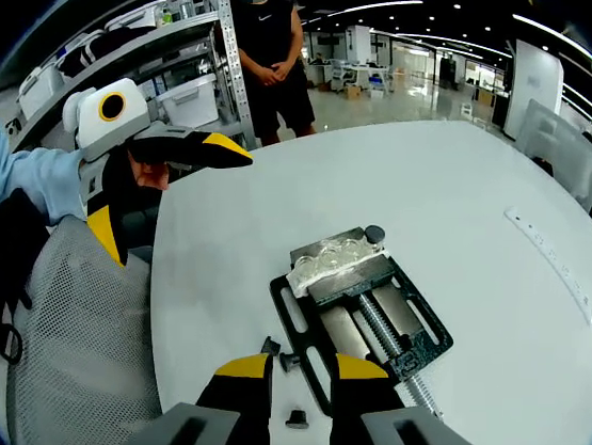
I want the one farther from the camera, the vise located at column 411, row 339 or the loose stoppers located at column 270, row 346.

The loose stoppers.

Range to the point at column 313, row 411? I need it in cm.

13.5 cm.

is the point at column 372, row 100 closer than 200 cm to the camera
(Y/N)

N.

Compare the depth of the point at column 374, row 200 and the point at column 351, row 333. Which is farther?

The point at column 374, row 200.

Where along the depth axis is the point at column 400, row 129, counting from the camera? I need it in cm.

57.2 cm.

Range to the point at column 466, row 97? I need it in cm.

369.6 cm.

